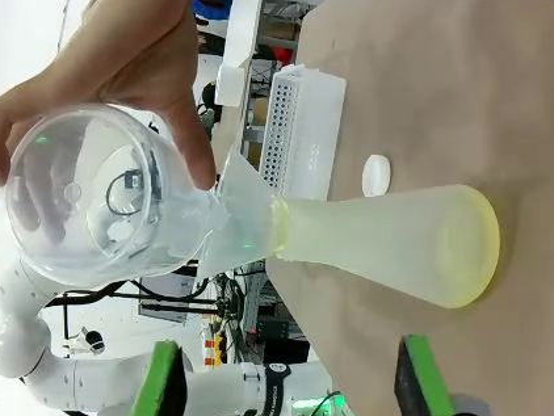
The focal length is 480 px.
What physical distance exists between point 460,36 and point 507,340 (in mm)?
291

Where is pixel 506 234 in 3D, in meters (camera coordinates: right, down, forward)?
(0.179, 0.019, 0.341)

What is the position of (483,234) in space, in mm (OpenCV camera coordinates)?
(158, 19, 339)

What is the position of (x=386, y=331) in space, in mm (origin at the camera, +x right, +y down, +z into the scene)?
(123, 137, 507)

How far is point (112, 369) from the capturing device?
0.873 meters

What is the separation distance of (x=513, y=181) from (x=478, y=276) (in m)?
0.080

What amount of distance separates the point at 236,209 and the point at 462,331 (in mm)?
224

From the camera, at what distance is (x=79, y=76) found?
0.675 ft

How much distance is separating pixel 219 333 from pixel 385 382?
178.0 cm

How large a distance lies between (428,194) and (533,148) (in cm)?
9.1

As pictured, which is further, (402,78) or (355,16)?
(355,16)

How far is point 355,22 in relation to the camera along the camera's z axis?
703mm

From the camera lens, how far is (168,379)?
0.119m

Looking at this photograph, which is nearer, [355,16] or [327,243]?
[327,243]

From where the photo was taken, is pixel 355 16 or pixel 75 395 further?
pixel 75 395

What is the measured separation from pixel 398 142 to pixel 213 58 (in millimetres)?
4582

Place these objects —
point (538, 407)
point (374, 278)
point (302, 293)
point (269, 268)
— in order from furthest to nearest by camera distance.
point (269, 268) → point (302, 293) → point (374, 278) → point (538, 407)

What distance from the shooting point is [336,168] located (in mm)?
718

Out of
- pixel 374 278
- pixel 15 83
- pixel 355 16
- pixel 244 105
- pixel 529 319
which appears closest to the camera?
pixel 529 319

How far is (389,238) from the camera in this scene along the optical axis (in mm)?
336

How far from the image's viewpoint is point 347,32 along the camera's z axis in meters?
0.737

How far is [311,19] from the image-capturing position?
3.122ft

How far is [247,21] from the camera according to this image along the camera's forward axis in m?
1.928
